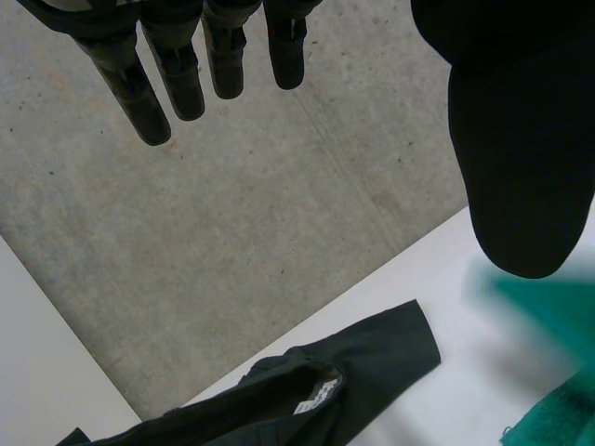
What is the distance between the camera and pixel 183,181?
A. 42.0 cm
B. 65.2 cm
B
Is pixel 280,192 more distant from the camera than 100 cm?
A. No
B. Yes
A
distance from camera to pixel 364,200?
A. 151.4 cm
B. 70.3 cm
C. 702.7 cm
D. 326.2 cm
B
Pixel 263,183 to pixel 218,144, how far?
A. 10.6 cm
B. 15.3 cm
A
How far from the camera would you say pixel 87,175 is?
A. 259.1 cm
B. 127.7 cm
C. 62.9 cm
C
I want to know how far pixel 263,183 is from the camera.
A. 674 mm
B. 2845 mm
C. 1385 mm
A
